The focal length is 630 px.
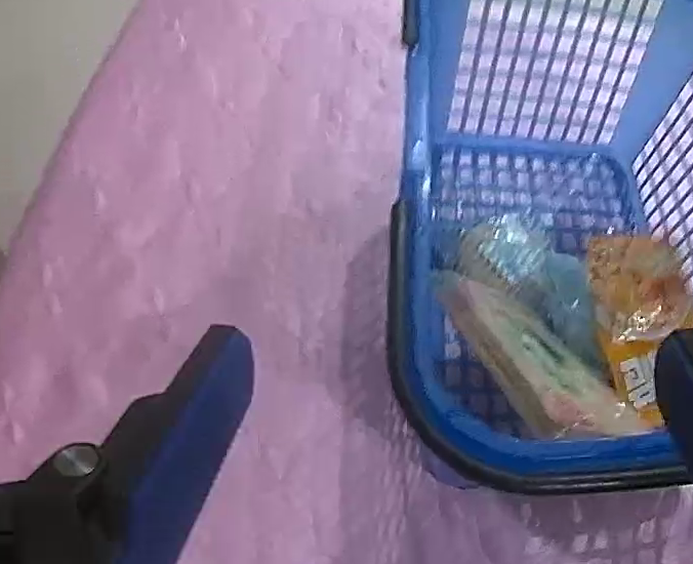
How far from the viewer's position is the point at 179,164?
362 millimetres

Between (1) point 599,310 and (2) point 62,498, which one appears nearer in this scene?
(2) point 62,498

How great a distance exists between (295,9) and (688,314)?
35.1 centimetres

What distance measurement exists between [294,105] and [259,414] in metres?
0.20

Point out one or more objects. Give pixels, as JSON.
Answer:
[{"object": "basket", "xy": [441, 50]}]

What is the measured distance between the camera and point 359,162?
367 mm

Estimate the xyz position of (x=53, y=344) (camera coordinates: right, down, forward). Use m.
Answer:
(-0.151, 0.037, 0.299)

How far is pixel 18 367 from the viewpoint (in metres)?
0.29

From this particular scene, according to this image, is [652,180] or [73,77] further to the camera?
[73,77]

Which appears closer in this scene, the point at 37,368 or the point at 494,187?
the point at 37,368

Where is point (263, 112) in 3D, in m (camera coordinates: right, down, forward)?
(-0.054, -0.105, 0.385)

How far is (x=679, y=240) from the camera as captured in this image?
30.2 cm

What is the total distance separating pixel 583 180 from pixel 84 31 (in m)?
1.08

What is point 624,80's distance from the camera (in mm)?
330

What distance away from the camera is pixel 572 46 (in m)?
0.32

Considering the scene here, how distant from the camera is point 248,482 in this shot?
0.27 metres

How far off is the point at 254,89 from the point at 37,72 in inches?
34.03

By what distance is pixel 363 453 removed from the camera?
0.28 meters
